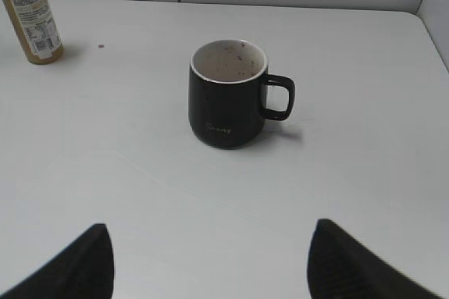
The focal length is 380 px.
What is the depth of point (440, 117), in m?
0.466
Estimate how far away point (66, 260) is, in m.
0.093
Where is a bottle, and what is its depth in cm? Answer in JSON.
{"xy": [30, 16], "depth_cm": 48.2}
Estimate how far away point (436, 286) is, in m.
0.333
